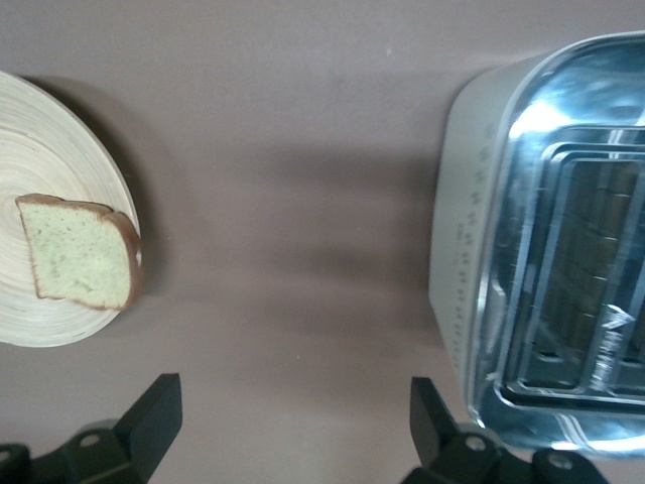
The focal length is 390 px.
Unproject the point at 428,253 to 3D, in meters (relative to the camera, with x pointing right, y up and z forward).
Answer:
(0.108, -0.010, 0.405)

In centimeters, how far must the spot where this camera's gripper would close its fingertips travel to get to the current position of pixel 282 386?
33.8

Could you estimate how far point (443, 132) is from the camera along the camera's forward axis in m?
0.365

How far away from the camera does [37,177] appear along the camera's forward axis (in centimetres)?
41.4

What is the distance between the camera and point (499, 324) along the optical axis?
230mm

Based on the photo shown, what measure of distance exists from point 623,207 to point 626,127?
0.043 meters

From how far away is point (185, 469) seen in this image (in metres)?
0.543

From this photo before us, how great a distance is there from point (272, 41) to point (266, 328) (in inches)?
11.84

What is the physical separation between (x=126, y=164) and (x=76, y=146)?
48mm

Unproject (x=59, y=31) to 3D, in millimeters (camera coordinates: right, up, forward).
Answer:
(-256, 204, 373)

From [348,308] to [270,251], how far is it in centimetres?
10.6

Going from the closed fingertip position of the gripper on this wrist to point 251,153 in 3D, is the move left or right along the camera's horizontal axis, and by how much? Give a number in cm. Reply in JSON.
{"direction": "left", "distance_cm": 6.3}

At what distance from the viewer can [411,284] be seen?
0.418 meters

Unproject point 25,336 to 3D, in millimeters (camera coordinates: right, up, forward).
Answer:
(-353, -109, 455)

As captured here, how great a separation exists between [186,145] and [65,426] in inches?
17.38

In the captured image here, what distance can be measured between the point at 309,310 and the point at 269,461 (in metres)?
0.240

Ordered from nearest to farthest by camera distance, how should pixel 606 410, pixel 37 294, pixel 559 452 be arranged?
pixel 559 452, pixel 606 410, pixel 37 294

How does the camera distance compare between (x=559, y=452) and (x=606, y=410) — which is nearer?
(x=559, y=452)

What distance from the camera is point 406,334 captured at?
43.8 centimetres

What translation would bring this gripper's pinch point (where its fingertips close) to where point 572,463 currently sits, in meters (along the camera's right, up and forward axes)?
(0.071, 0.007, -0.070)

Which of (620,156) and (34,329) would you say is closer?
(620,156)

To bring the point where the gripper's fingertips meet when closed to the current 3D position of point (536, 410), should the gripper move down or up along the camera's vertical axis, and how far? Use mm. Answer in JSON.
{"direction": "down", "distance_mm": 45}

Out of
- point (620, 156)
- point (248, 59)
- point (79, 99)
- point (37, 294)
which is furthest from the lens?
point (37, 294)

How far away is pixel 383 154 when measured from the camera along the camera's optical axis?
378mm

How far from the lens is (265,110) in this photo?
0.376m

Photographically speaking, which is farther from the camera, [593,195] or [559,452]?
[593,195]

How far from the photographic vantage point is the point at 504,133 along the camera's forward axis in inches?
7.93
